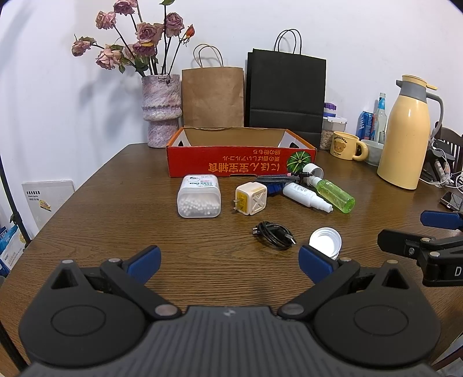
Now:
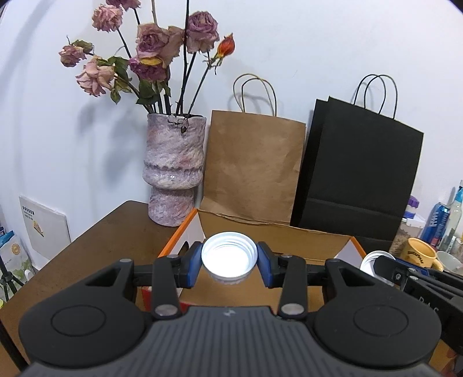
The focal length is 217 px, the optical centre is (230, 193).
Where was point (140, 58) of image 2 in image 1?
[141, 43]
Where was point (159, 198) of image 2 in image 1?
[156, 129]
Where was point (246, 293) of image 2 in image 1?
hidden
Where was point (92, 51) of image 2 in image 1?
[95, 43]
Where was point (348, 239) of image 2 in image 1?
[284, 131]
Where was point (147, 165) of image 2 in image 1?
[146, 108]
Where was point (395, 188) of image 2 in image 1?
[311, 96]
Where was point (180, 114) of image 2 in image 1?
[164, 73]
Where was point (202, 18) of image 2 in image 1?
[173, 16]
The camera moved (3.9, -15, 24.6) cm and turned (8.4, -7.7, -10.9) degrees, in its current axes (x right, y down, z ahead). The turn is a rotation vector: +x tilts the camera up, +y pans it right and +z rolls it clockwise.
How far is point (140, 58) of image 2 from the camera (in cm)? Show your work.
Match in image 1: (141, 43)
Lens distortion: too large to triangulate
Depth ≈ 26.1 cm
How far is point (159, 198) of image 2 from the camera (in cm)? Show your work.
Match in image 1: (156, 129)
Lens distortion: too large to triangulate
Depth ≈ 44.6 cm
